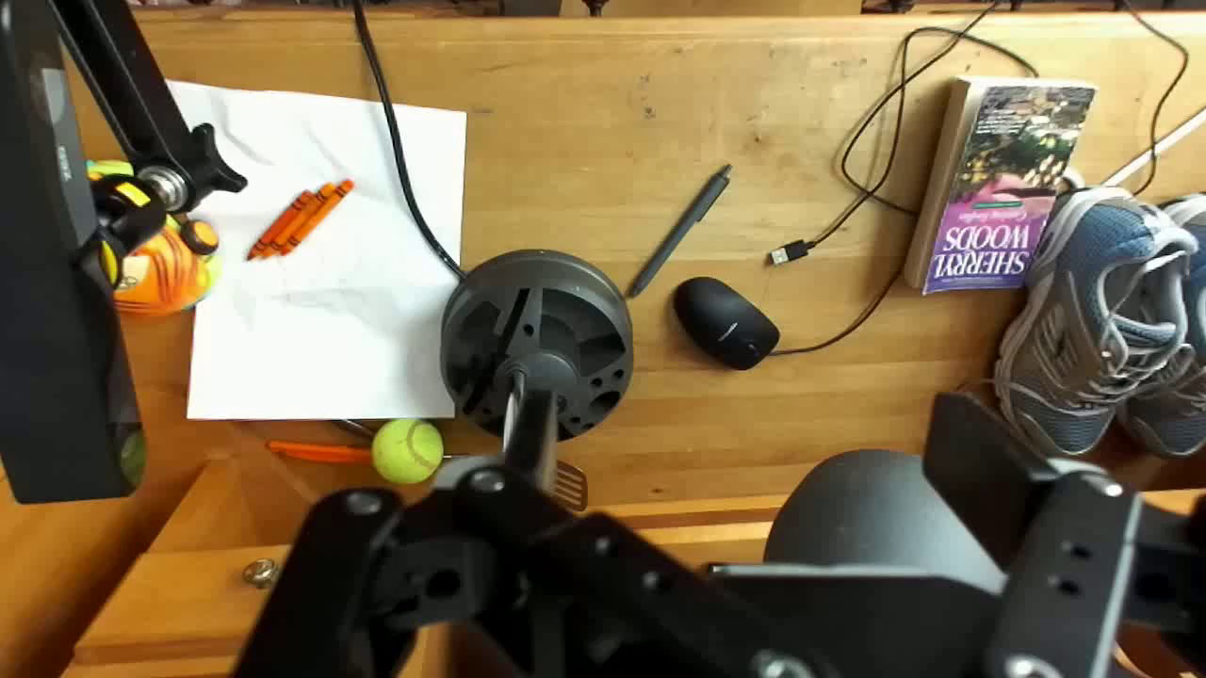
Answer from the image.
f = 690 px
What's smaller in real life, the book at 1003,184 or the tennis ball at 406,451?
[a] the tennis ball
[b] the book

[a]

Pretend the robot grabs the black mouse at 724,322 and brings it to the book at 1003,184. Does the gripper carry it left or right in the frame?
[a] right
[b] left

[a]

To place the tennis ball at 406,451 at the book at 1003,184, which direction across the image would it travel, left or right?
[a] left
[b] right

[b]

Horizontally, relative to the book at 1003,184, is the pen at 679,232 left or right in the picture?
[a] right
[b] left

[b]

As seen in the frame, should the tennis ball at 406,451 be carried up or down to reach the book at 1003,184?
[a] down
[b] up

[b]

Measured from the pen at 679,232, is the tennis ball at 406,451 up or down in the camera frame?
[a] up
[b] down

[b]

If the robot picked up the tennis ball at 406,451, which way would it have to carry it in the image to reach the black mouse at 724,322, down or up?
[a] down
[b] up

[b]

